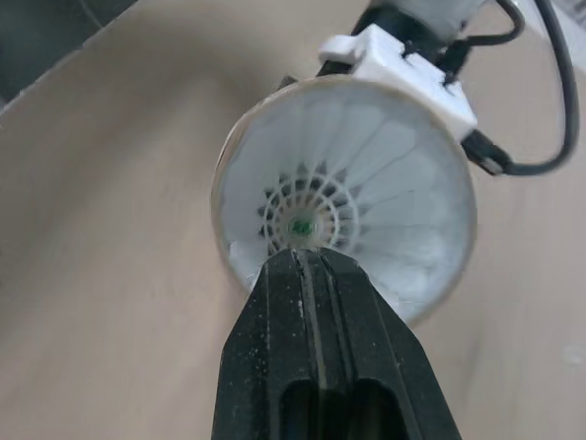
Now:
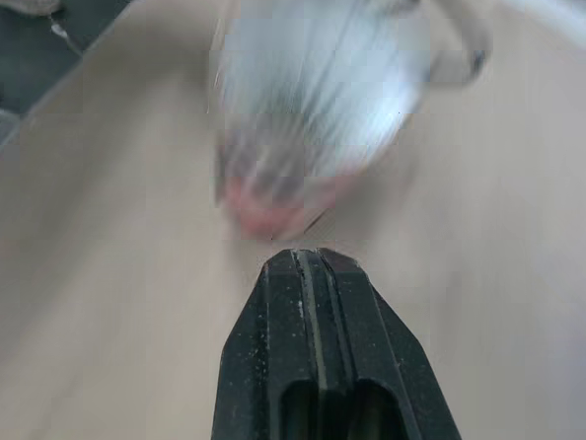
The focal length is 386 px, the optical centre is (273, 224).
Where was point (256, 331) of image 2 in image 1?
on the gripper
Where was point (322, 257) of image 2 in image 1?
on the gripper
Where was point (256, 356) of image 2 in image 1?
on the gripper
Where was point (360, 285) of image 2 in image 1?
on the gripper
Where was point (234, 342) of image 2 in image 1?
on the gripper
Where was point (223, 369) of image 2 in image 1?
on the gripper
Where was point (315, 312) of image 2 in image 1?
on the gripper
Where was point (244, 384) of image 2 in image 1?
on the gripper
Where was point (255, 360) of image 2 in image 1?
on the gripper
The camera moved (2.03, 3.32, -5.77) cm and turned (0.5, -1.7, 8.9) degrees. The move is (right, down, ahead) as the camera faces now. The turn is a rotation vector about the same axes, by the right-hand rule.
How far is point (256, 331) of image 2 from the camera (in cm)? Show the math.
Same point in image 1: it moves with the camera, so can't triangulate
Depth ≈ 6.6 cm
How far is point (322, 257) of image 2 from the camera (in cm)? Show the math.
Same point in image 1: it moves with the camera, so can't triangulate
Depth ≈ 8.1 cm
